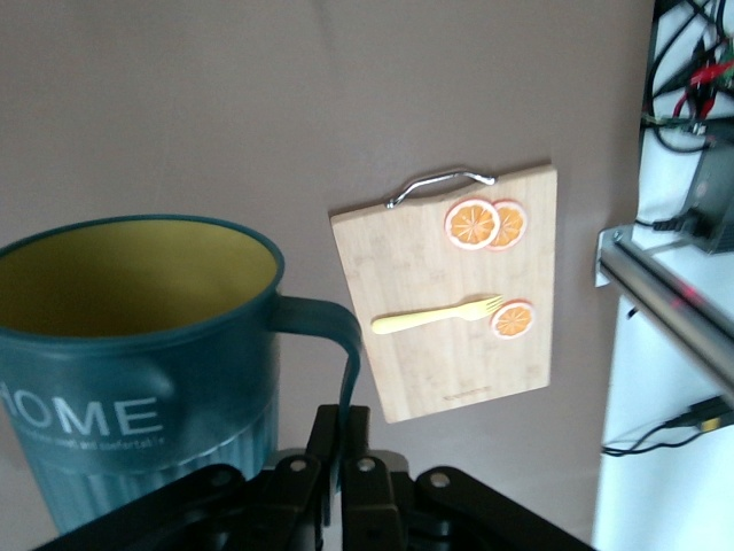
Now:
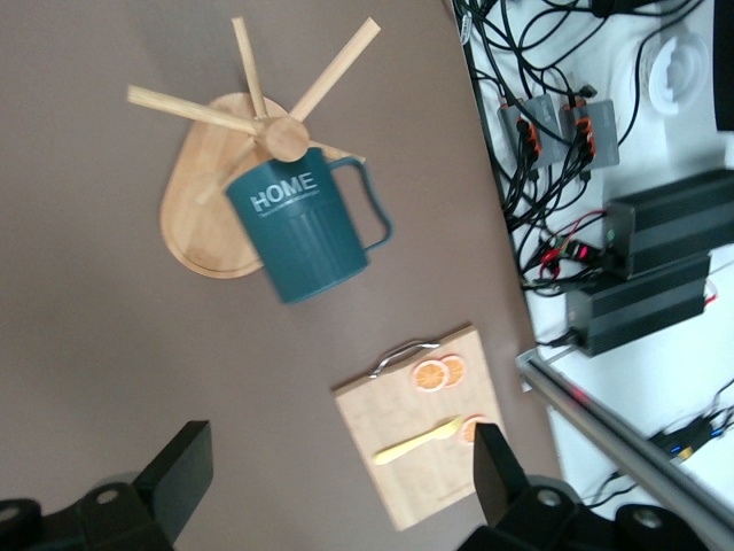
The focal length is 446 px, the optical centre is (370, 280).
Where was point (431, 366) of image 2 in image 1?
[478, 210]
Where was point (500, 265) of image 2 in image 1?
[621, 78]
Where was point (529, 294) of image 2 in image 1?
[648, 139]
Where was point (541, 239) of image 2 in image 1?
[702, 44]
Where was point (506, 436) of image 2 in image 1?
[551, 341]
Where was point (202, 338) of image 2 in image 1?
[148, 79]
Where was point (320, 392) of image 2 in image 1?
[315, 213]
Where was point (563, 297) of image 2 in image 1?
[696, 159]
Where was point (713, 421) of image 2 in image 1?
out of view
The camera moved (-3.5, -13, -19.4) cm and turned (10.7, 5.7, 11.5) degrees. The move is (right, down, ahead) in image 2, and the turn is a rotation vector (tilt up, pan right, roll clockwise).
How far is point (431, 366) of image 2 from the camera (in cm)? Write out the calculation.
In image 1: (478, 210)
Lens distortion: small
Without the rotation = (478, 210) rotated by (-10.7, -5.7, -11.5) degrees = (424, 279)
Parallax in y = 279 - 366 = -87 px
Pixels from centre = 279 - 280 = -1 px
Depth = (focal length * move down - pixels from centre * move ahead) / parallax = (446 * (-13) - (-1) * (-19.4)) / (-87) = (-5798 - 19.4) / (-87) = -5817.4 / (-87) = 66.9 cm
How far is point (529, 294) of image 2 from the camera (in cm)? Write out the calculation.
In image 1: (648, 139)
Lens distortion: small
Without the rotation = (648, 139) rotated by (-10.7, -5.7, -11.5) degrees = (557, 188)
Parallax in y = 188 - 294 = -106 px
Pixels from centre = 188 - 280 = -92 px
Depth = (focal length * move down - pixels from centre * move ahead) / parallax = (446 * (-13) - (-92) * (-19.4)) / (-106) = (-5798 - 1784.8) / (-106) = -7582.8 / (-106) = 71.5 cm
